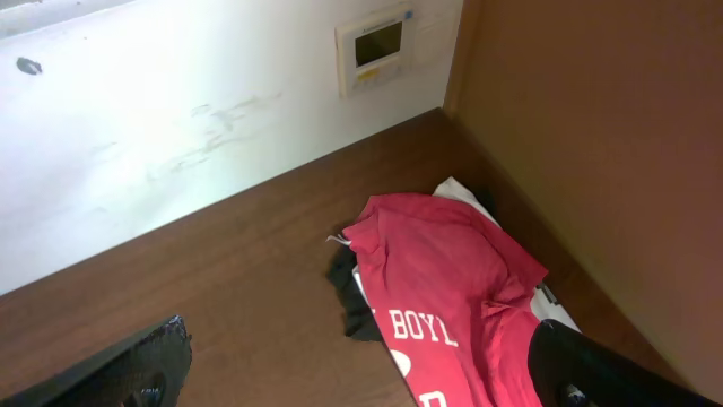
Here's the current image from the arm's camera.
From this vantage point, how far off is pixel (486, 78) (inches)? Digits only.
26.0
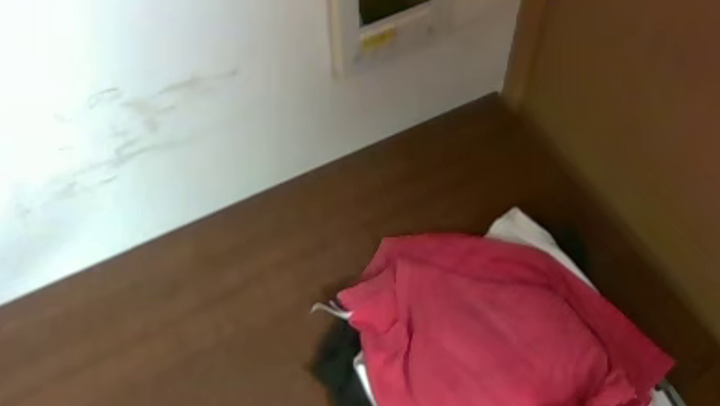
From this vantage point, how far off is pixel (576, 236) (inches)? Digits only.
26.5
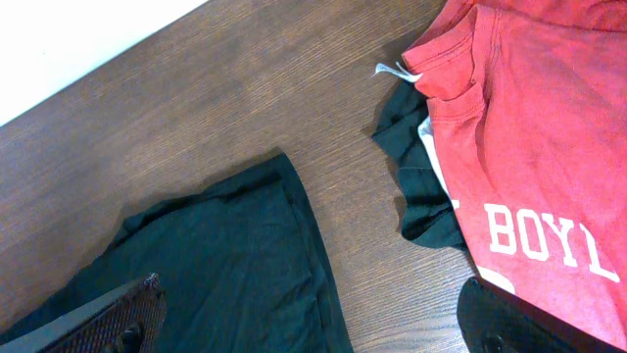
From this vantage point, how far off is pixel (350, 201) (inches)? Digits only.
12.4
